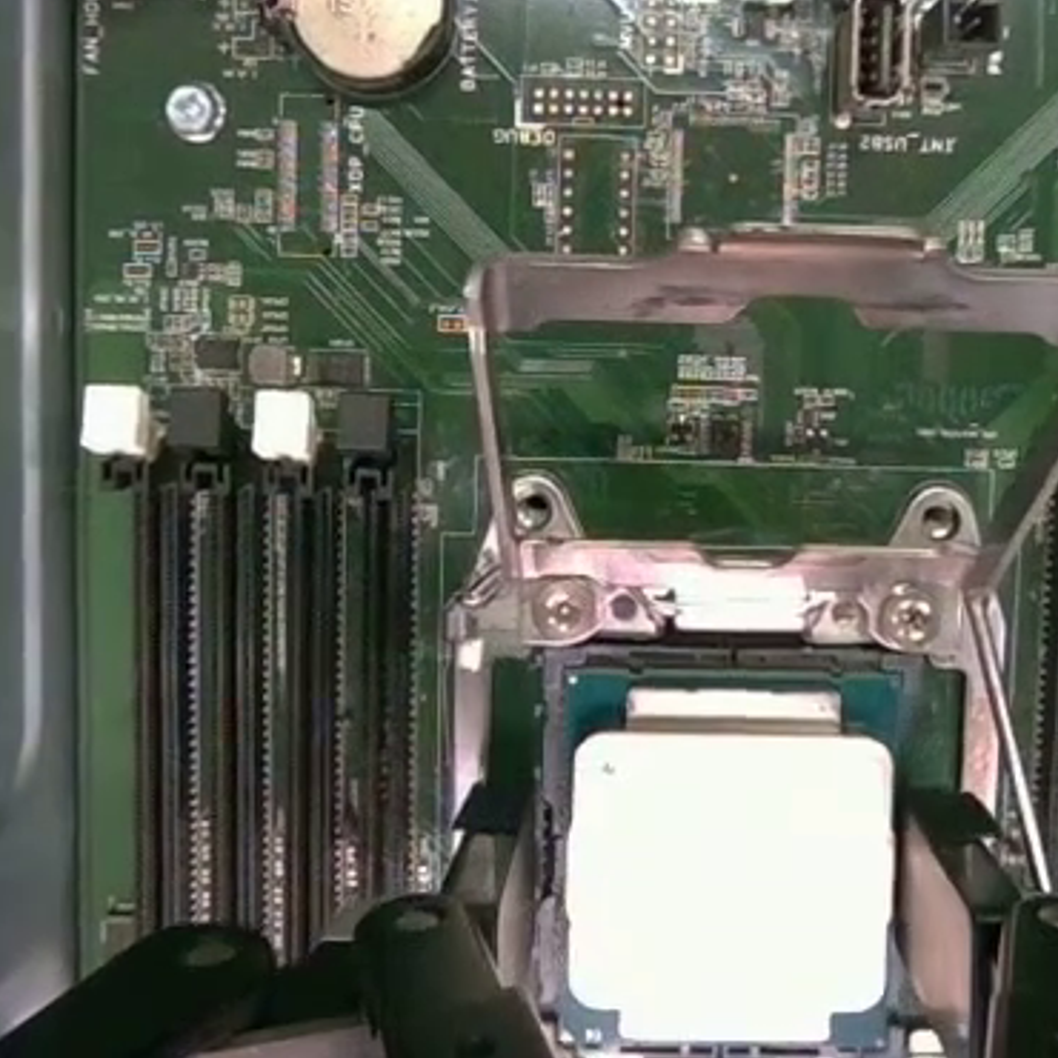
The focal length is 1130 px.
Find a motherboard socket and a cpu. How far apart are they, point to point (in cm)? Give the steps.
Motherboard socket: pixel (556, 733), depth ≈ 15.5 cm
Cpu: pixel (727, 876), depth ≈ 14.4 cm
Difference in the image plane ≈ 2.7 cm
Depth difference = 15.5 − 14.4 = 1.1 cm
Distance = √(difference in the image plane² + depth difference²) = √(2.7² + 1.1²) = 2.9 cm
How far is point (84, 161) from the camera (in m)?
0.152
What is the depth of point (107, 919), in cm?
15.8
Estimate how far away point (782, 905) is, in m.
0.145
